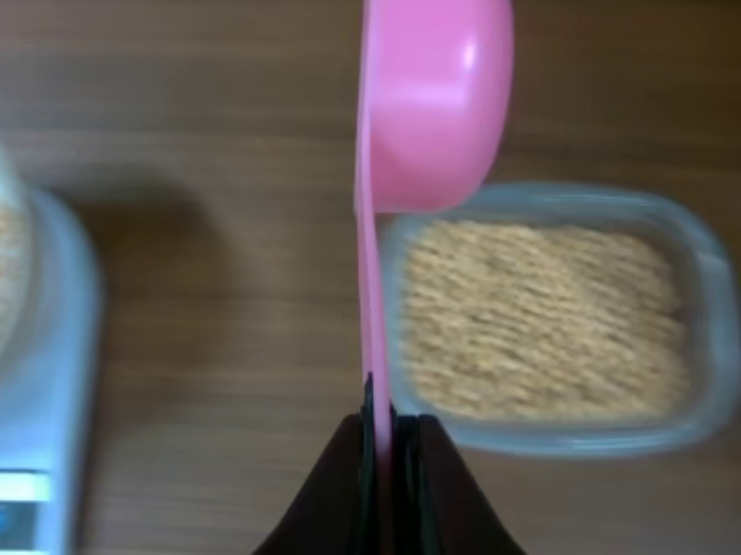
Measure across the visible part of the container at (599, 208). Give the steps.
True size ≈ 12.1 cm
Edge pixels: (562, 184), (562, 455)
Apparent size = 455 − 184 = 271 px
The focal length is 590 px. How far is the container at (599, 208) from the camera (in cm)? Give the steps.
Distance from the camera = focal length × true size ÷ apparent size = 590 × 12.1 ÷ 271 = 26.3 cm
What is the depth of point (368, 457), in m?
0.077
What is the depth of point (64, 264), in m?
0.309
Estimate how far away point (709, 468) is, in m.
0.318
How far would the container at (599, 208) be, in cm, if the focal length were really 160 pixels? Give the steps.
Distance from the camera = focal length × true size ÷ apparent size = 160 × 12.1 ÷ 271 = 7.1 cm
